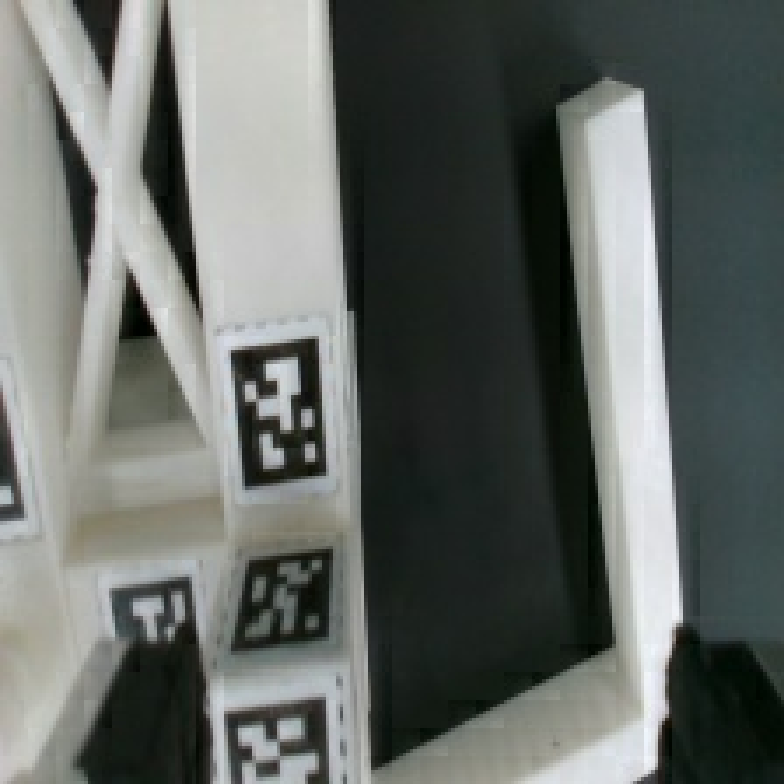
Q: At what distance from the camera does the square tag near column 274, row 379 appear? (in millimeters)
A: Approximately 133 millimeters.
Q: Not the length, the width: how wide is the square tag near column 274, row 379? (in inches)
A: Probably around 1.1 inches.
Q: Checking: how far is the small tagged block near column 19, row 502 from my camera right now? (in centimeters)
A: Close to 14.2 centimeters.
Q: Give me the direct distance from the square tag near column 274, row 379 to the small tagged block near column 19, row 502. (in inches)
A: Roughly 2.8 inches in a straight line.
